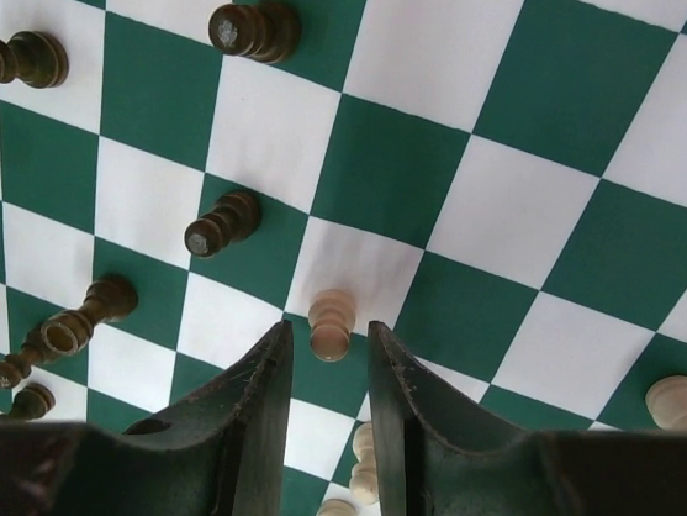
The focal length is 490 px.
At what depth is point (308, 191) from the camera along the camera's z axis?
14.8 cm

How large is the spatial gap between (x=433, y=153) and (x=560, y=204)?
38 millimetres

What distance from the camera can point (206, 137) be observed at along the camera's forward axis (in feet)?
0.485

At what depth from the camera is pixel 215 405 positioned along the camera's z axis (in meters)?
0.082

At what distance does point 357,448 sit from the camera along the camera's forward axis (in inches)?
6.90

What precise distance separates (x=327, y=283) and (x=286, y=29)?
76 millimetres

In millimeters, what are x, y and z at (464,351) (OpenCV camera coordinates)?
(40, 31, 160)

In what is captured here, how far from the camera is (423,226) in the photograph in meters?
0.145

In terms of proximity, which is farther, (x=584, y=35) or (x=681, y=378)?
(x=681, y=378)

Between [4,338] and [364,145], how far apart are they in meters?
0.176

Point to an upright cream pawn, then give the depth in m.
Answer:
[331, 311], 0.150 m

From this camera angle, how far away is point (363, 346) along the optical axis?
0.548 feet

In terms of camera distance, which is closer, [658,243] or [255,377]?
[255,377]

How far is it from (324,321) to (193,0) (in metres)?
0.097

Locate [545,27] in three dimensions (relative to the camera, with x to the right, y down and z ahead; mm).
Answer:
(50, -57, 119)

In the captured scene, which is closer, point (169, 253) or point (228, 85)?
point (228, 85)

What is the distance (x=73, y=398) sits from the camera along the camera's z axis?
0.208 m

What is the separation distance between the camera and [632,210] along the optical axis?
5.19 inches
